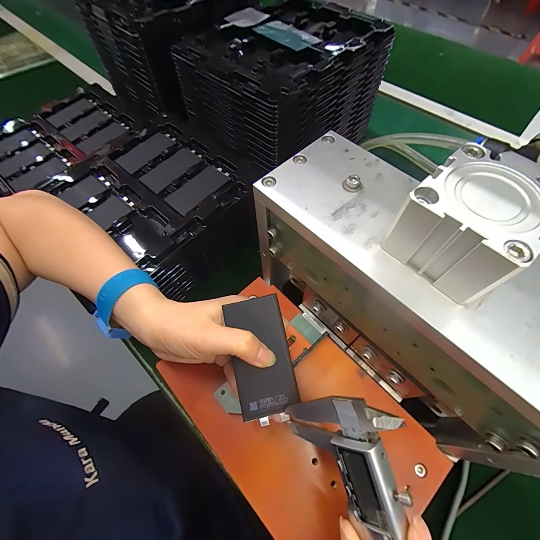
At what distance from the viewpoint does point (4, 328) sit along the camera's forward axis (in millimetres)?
244

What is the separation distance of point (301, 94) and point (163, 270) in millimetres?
283

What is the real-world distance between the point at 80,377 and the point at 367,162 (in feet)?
1.953

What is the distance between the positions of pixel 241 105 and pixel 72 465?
0.415 meters

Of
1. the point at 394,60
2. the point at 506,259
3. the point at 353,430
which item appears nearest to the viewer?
the point at 506,259

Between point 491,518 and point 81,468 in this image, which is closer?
point 81,468

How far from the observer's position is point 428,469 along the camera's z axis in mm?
215

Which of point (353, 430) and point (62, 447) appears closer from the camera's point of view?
point (353, 430)

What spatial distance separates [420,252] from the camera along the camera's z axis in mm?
141

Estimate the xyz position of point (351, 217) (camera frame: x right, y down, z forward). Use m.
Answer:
(0.050, -0.032, 0.167)

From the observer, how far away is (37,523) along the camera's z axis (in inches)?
6.63

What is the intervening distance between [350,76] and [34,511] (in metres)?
0.556

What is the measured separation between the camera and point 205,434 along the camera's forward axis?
0.234 meters

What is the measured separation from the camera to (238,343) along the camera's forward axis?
19.0 centimetres

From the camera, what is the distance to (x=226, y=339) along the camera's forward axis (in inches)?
7.53

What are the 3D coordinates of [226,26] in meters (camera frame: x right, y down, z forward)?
(-0.069, -0.380, 0.428)

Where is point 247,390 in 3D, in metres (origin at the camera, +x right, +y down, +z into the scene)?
(-0.017, 0.090, 0.203)

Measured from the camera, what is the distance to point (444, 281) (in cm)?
13.7

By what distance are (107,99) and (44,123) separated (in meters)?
0.126

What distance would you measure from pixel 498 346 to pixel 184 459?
461 mm

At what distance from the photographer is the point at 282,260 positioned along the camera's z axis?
24.0 cm

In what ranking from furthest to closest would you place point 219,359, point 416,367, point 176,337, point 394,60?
point 394,60 > point 219,359 > point 176,337 > point 416,367

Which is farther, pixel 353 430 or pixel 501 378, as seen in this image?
pixel 353 430
